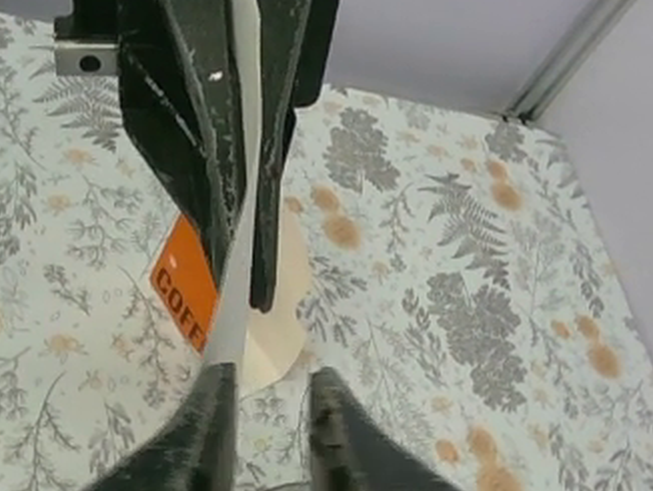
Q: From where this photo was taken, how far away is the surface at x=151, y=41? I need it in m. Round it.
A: 0.21
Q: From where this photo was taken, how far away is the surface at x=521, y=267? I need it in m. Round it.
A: 0.85
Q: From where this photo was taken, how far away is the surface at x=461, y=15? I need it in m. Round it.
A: 0.95
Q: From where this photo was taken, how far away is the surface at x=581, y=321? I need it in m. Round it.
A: 0.84
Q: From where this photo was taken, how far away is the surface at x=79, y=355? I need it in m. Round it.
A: 0.58
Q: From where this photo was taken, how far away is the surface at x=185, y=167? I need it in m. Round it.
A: 0.21
